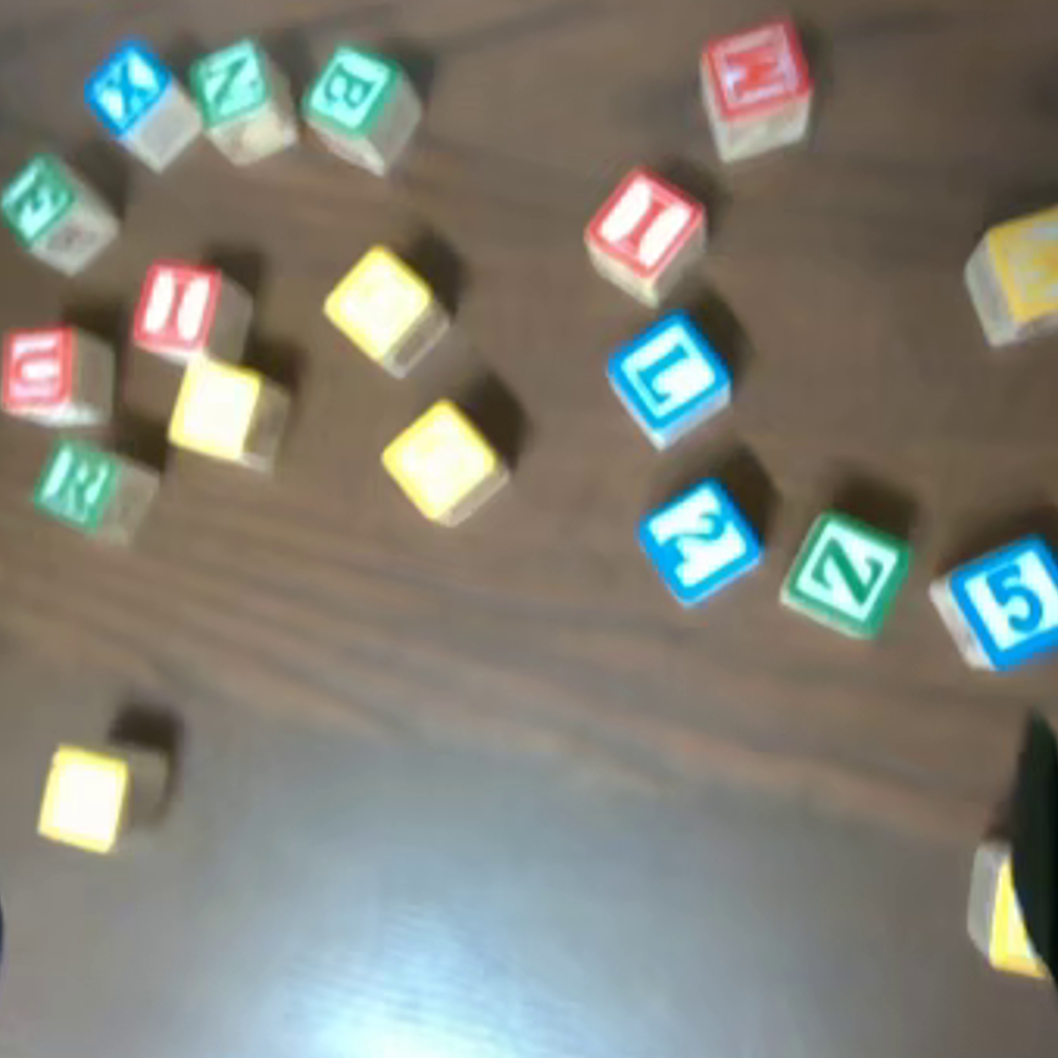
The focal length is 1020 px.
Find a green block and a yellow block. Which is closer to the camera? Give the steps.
Green block: at (847, 575), depth ≈ 31.0 cm
Yellow block: at (85, 800), depth ≈ 36.2 cm
Comparison: 31.0 < 36.2
Closer to the camera: green block
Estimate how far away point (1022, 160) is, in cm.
34.1
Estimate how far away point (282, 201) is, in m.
0.41
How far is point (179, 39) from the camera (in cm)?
42.8
